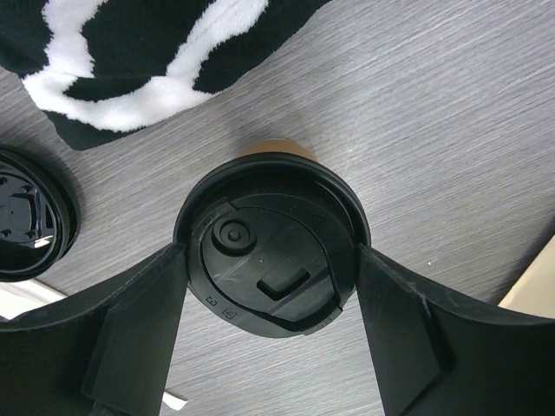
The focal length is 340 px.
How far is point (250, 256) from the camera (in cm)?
14.3
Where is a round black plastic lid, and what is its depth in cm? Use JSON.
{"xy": [272, 225], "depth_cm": 13.7}
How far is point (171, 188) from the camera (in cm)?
23.9
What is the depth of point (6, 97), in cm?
21.2
